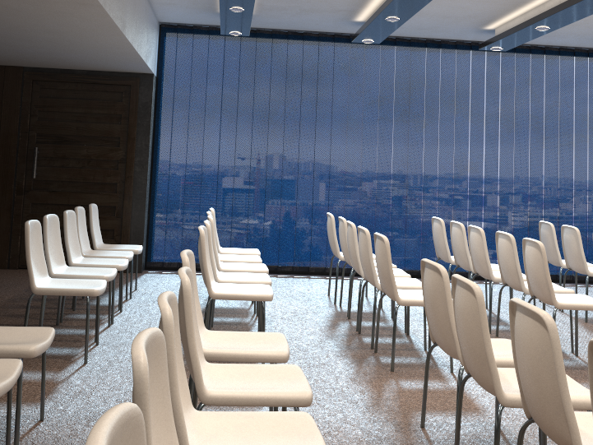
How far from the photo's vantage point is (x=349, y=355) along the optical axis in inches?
215

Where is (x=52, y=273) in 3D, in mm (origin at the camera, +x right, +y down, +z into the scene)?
(-1827, 373, 5509)

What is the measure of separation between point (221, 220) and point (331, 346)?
3868 mm

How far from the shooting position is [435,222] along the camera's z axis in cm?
779

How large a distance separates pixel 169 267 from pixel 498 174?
14.8 ft

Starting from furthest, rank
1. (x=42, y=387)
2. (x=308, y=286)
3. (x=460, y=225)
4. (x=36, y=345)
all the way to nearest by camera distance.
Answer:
(x=308, y=286)
(x=460, y=225)
(x=42, y=387)
(x=36, y=345)

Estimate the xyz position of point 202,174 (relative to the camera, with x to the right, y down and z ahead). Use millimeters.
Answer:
(-1193, -605, 9184)

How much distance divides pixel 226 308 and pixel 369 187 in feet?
10.3

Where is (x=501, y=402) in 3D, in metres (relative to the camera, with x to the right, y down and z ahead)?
(0.80, 0.69, 2.98)

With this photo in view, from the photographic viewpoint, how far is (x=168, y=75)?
9.06m

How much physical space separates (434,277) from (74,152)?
631cm

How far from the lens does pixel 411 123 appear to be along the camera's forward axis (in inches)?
370

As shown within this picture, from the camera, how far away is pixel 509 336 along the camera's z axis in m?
6.39

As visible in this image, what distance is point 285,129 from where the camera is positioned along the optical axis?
924cm

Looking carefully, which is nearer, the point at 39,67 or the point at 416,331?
the point at 416,331

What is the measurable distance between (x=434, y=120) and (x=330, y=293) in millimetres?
2858

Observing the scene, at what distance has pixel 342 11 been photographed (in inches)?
313

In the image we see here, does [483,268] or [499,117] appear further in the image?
[499,117]

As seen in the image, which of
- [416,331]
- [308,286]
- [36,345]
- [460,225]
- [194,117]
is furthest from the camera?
[194,117]

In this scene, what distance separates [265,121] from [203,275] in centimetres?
446

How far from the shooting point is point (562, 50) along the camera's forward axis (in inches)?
375

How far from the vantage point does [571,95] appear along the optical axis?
9607 millimetres

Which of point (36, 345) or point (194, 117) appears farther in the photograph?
point (194, 117)
